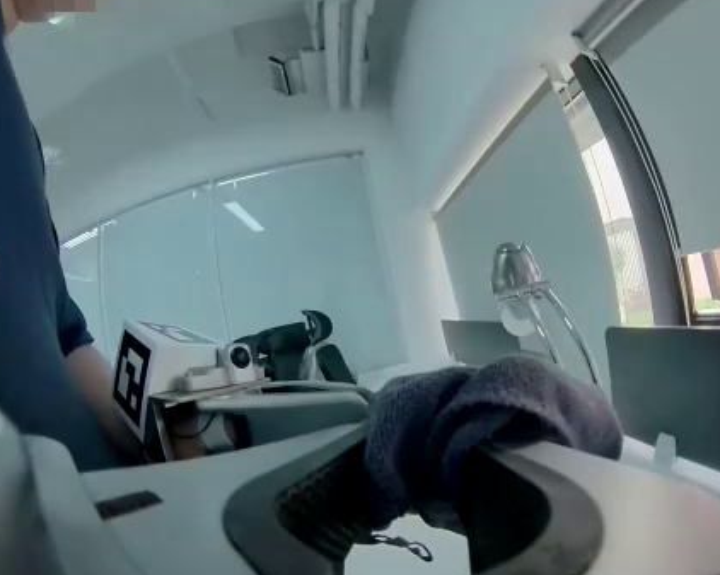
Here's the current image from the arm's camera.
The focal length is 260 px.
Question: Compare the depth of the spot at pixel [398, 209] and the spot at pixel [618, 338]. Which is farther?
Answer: the spot at pixel [398, 209]

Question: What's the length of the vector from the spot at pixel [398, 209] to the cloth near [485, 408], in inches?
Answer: 73.7 inches

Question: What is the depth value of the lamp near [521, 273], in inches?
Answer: 8.8 inches

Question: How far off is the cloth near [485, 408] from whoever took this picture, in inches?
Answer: 2.9 inches

